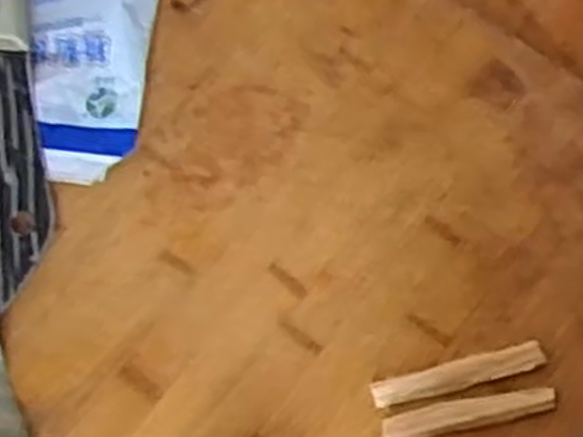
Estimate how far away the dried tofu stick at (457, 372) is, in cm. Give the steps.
Opposite edges: (373, 400), (544, 352)
True size ≈ 7.7 cm
Size in the image = √((544 - 373)² + (400 - 352)²) = 178 px
Focal length ≈ 1040 px
Distance from the camera = focal length · true size / size in the image = 1040 · 7.7 / 178 = 45.0 cm
